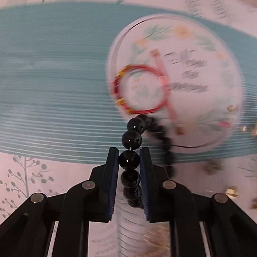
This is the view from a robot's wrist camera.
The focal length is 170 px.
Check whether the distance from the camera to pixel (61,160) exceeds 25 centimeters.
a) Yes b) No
b
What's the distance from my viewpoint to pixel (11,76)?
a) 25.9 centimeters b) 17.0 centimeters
b
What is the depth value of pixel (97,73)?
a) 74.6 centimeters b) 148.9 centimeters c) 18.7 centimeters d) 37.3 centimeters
c
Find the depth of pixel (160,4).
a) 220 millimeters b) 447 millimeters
a
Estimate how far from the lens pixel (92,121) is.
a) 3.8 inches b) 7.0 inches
b
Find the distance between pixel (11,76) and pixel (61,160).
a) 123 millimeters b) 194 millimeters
a
